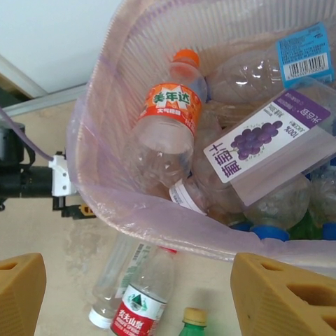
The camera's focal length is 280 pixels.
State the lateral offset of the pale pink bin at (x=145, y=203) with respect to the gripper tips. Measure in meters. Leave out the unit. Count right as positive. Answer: 0.004
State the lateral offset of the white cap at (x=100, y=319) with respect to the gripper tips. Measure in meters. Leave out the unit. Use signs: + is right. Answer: -0.058
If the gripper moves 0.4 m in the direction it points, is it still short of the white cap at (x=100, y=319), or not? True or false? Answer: False
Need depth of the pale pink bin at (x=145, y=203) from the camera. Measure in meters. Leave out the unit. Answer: 0.180
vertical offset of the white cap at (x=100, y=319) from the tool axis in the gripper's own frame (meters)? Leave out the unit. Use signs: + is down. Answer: 0.325
